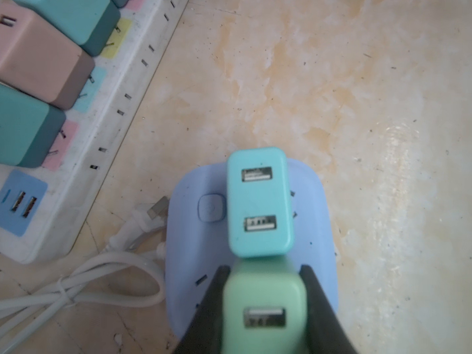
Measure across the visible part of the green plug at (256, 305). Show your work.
True span ≈ 2.5 cm
Opposite edges: (223, 305), (306, 305)
Apparent span = 306 − 223 = 83 px
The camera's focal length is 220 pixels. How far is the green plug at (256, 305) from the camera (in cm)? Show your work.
Distance = focal length × true span / apparent span = 220 × 2.5 / 83 = 6.6 cm
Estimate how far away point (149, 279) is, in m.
0.159
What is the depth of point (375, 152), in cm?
16.3
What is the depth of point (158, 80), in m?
0.195
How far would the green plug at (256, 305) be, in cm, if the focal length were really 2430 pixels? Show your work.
Distance = focal length × true span / apparent span = 2430 × 2.5 / 83 = 73.2 cm
